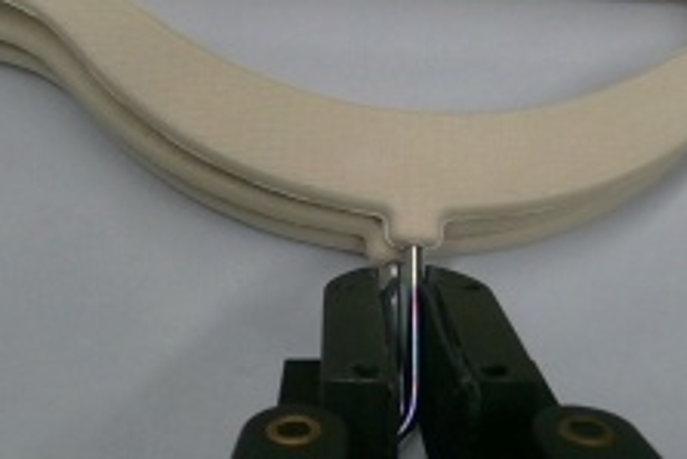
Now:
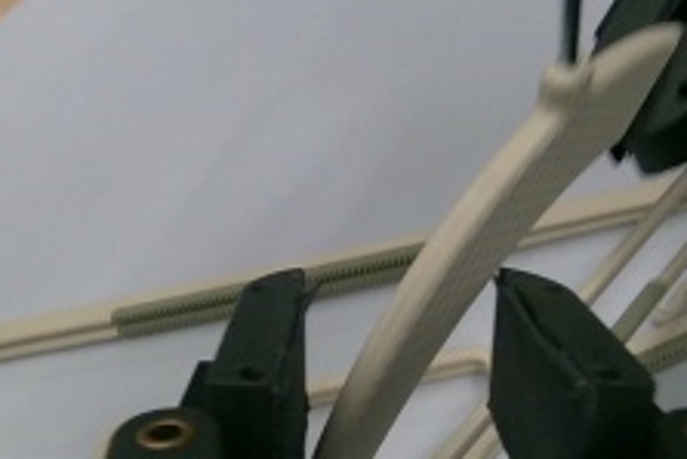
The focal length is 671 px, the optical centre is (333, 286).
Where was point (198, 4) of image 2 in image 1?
out of view
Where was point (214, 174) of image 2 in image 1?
out of view
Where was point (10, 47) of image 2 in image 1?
out of view
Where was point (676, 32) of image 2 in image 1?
moved
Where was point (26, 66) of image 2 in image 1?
out of view
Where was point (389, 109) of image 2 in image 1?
out of view
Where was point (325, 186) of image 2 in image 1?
out of view
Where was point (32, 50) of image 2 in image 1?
out of view
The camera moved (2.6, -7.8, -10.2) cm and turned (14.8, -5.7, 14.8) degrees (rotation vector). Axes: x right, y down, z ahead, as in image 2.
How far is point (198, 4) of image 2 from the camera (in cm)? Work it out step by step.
Same point in image 1: out of view, so can't triangulate
Depth by eye ≈ 43.5 cm
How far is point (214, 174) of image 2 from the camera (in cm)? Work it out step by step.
Same point in image 1: out of view, so can't triangulate
Depth by eye ≈ 34.1 cm
